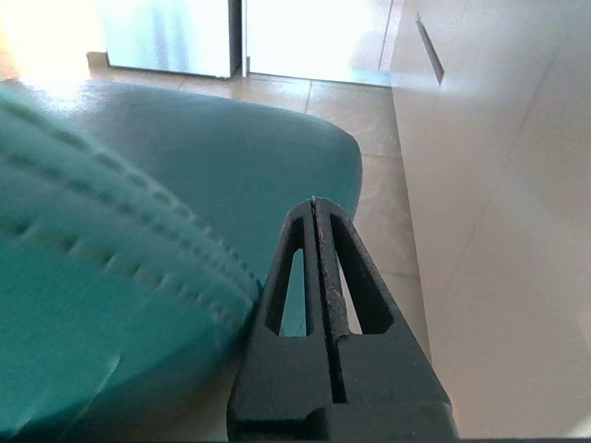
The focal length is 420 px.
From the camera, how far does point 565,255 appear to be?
42.6 cm

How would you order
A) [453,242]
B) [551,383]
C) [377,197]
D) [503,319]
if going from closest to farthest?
[551,383], [503,319], [453,242], [377,197]

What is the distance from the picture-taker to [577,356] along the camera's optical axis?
1.268 feet

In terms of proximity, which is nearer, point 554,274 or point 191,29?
point 554,274

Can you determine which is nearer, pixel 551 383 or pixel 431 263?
pixel 551 383

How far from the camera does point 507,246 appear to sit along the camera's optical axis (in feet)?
1.846

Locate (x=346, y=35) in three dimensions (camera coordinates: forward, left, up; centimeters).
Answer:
(194.2, -23.7, 86.3)

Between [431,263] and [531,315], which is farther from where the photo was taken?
[431,263]

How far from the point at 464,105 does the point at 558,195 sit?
1.441 feet

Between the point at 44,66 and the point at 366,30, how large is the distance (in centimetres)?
161.5

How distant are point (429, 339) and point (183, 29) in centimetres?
176.1

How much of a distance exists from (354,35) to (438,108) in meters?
1.068

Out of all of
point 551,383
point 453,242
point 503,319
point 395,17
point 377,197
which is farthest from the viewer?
point 395,17

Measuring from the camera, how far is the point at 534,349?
0.462 meters

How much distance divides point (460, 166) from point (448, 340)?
330 millimetres

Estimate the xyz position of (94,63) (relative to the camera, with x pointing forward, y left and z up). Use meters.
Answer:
(2.125, 1.048, 0.825)

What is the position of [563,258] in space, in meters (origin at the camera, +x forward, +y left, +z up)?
(0.431, -0.274, -0.038)

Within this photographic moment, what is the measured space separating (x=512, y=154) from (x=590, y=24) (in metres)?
0.183

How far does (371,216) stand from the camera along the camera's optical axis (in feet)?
4.426

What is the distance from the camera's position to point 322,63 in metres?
2.049

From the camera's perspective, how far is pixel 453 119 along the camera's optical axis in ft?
2.958

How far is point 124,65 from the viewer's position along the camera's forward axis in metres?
2.082

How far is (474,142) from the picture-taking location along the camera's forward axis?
751 millimetres
